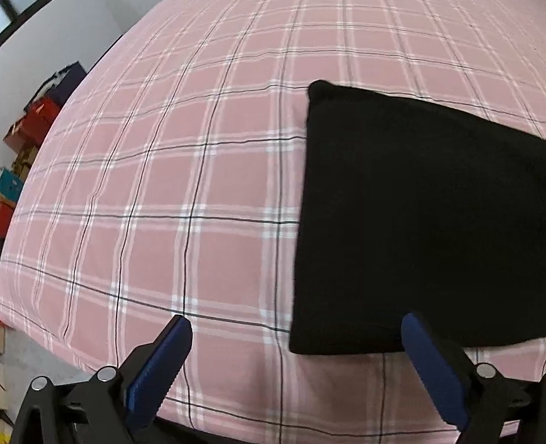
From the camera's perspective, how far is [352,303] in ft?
0.655

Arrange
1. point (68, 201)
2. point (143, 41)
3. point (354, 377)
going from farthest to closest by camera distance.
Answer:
1. point (143, 41)
2. point (68, 201)
3. point (354, 377)

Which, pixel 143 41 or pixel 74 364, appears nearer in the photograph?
pixel 74 364

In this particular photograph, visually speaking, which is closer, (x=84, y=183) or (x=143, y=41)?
(x=84, y=183)

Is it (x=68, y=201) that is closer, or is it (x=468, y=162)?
(x=468, y=162)

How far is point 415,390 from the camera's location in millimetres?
164

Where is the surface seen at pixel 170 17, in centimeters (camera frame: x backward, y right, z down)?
(-61.1, -30.8, -59.3)

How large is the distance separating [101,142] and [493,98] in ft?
1.946

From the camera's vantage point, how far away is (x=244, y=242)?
0.248 meters

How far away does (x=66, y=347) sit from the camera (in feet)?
0.804

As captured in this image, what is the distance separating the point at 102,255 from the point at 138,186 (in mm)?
93

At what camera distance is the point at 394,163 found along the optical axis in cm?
24.3

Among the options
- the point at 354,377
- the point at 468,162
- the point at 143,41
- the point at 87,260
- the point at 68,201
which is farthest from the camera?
the point at 143,41

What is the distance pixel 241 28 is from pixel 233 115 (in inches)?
10.74

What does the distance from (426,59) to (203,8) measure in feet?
1.947

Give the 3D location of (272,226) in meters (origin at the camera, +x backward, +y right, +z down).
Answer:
(-0.249, 0.000, 0.004)

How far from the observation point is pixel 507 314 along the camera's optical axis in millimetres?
164

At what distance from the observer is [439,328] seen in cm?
17.6

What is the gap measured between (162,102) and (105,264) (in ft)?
0.836

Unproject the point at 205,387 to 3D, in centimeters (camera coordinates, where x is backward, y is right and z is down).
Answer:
(-20.1, -5.9, 13.7)

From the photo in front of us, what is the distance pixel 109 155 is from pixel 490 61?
0.628m

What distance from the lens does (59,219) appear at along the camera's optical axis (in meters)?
0.334

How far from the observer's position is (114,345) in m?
0.234
